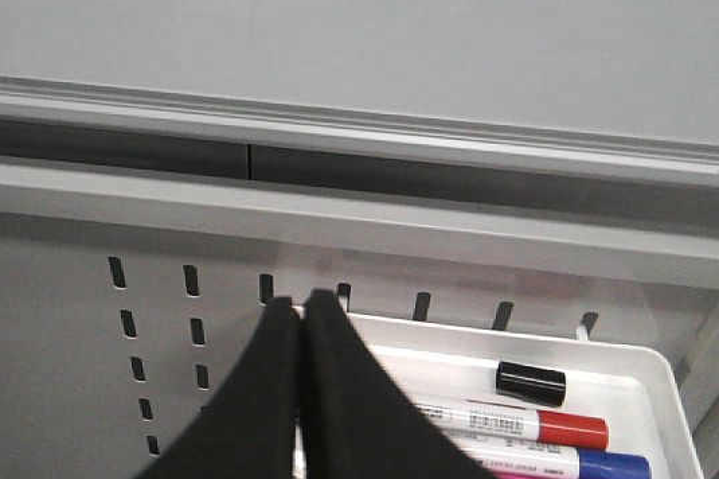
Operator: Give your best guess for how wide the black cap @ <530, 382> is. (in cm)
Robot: 1.8 cm
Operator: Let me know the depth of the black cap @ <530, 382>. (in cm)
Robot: 33.9 cm
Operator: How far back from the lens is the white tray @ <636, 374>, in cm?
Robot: 34.3 cm
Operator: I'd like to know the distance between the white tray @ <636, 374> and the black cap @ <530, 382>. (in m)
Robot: 0.056 m
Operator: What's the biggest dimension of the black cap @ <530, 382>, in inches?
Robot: 1.4 in
